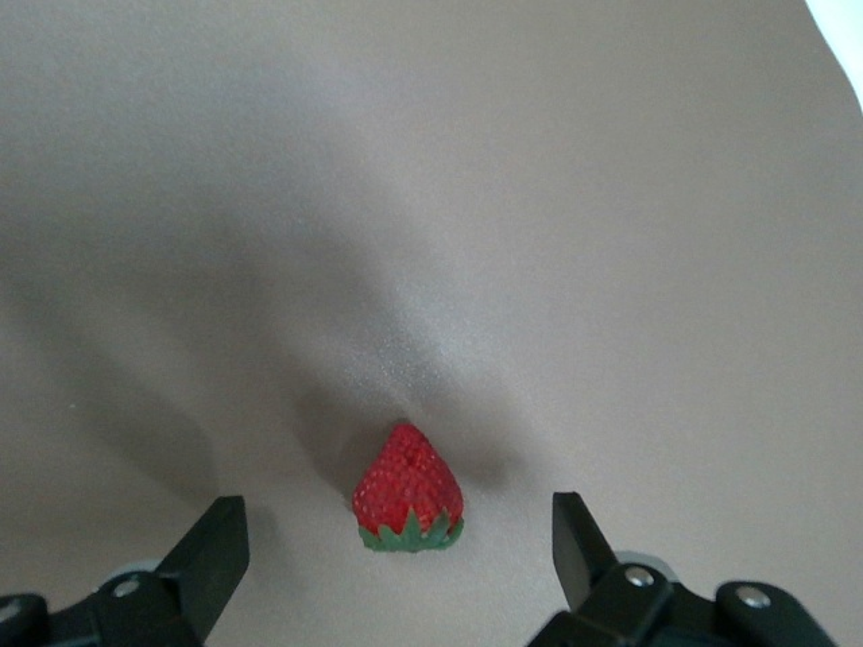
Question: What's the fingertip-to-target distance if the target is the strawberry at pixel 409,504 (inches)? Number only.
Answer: 1.2

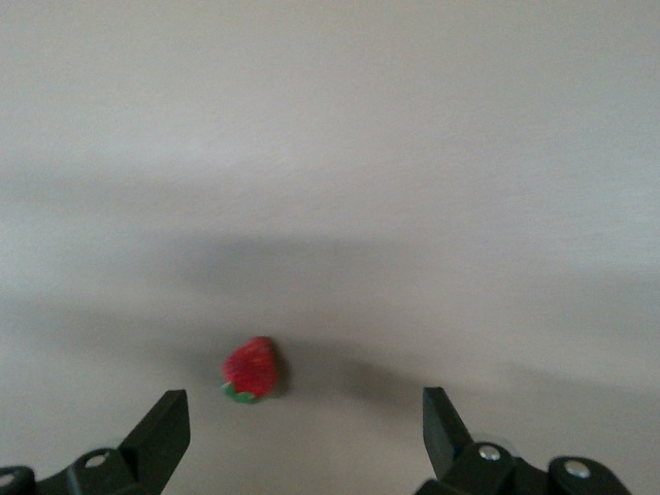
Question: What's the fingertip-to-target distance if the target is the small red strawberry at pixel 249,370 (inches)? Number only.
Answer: 3.2

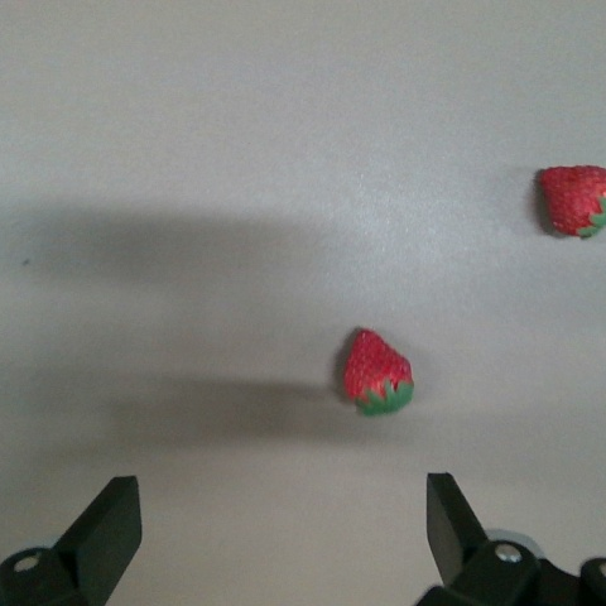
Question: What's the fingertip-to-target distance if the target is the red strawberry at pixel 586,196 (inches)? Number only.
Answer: 6.6

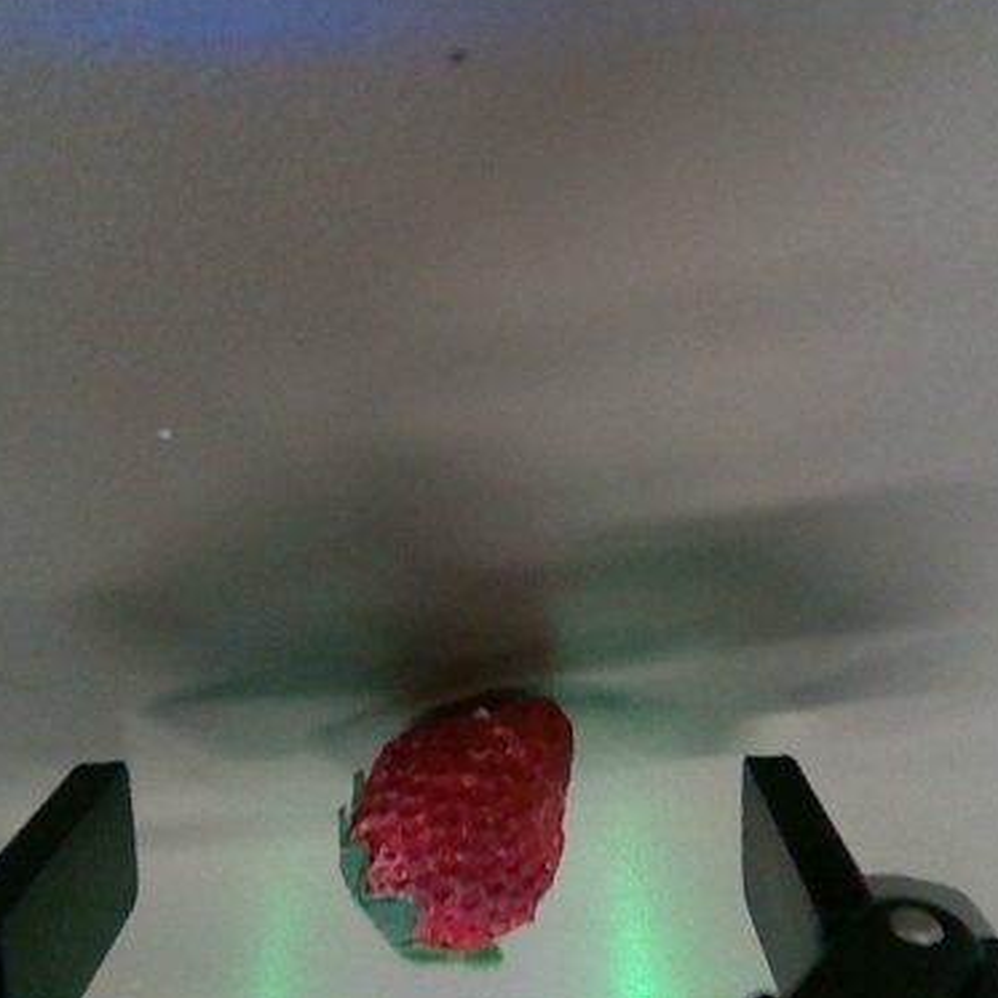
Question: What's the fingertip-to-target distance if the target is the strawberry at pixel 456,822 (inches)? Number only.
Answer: 1.2

